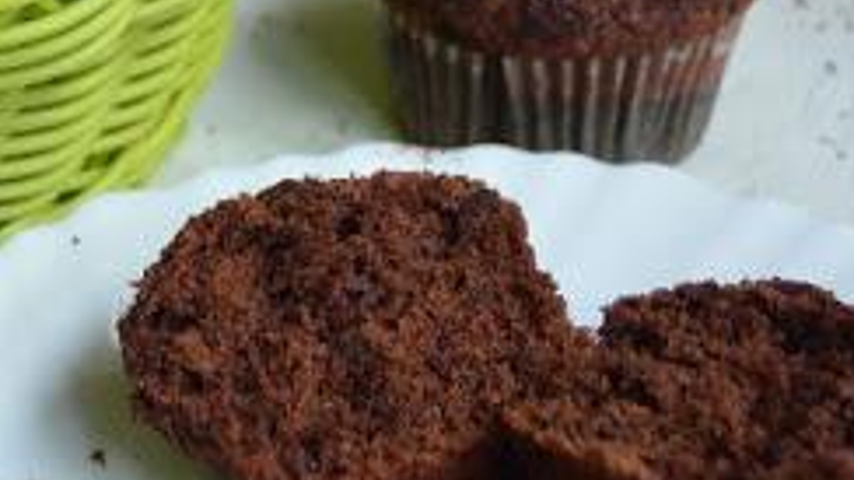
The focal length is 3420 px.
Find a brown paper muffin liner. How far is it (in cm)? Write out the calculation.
Location: (558, 96)
Edge pixels: (397, 89), (712, 103)
Span in pixels = √((712 - 397)² + (103 - 89)²) = 315 px
Real span ≈ 5.2 cm
Depth = focal length · real span / span in pixels = 3420 · 5.2 / 315 = 56.5 cm
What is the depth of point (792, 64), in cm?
60.3
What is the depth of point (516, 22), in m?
0.553
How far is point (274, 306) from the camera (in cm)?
49.4
